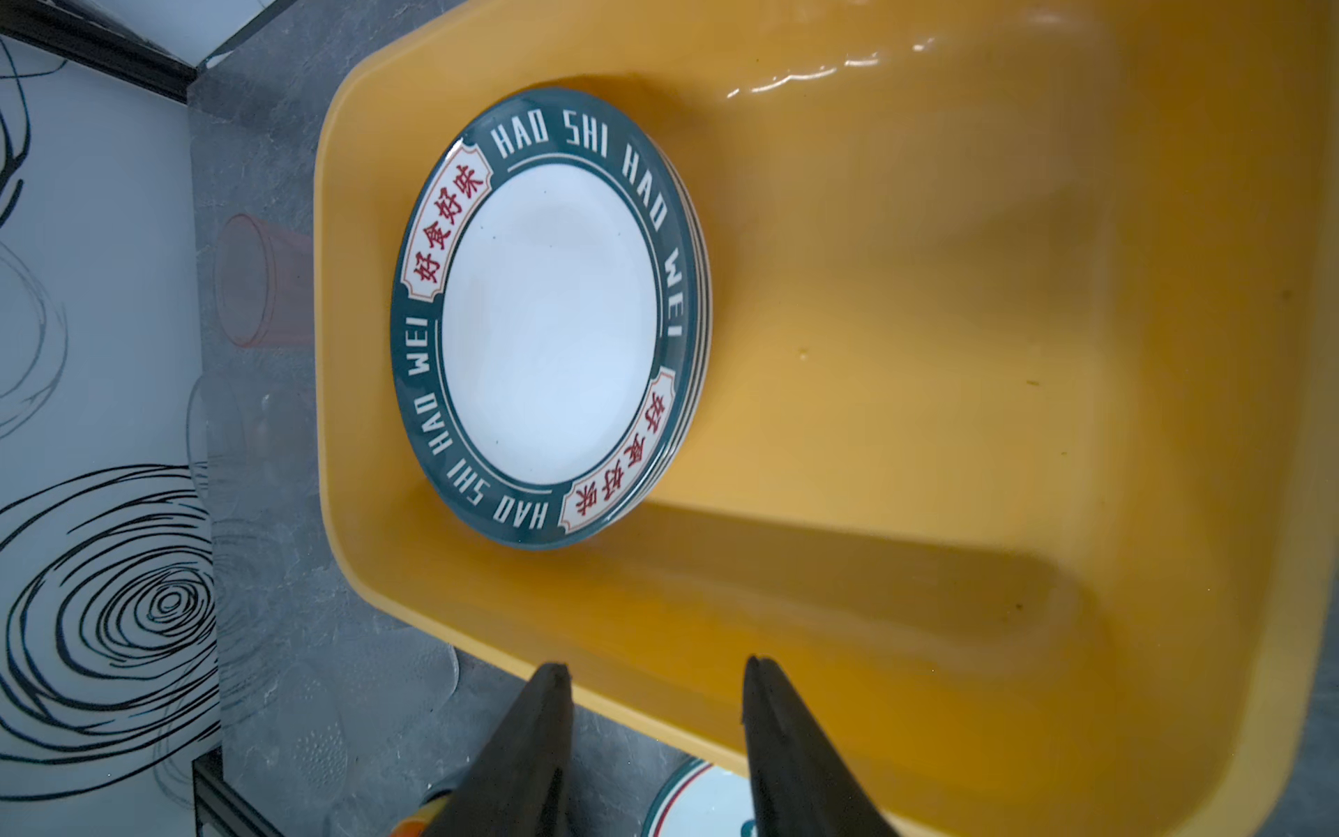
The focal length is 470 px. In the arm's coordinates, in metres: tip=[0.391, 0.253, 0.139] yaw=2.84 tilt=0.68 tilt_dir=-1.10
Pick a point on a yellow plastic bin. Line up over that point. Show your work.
Yellow plastic bin: at (992, 501)
Where the gripper would land: (790, 540)
Offset right in the picture ≈ 0.071 m
Offset up in the picture ≈ 0.022 m
Picture right, in the arm's axes = (cos(yaw), sin(yaw)) = (cos(2.84), sin(2.84)) = (-0.955, 0.297)
Picture up, in the arm's axes = (-sin(yaw), cos(yaw)) = (-0.297, -0.955)
Move = offset right × picture right + offset up × picture up = 0.071 × (-0.955, 0.297) + 0.022 × (-0.297, -0.955) = (-0.074, 0.000) m
Goal = tip + move = (0.391, 0.253) + (-0.074, 0.000) = (0.317, 0.253) m
Length of the move = √((-0.074)² + 0.000²) = 0.074 m
Lined up before moving (within 0.02 m)? 0.074 ≥ 0.02, so no
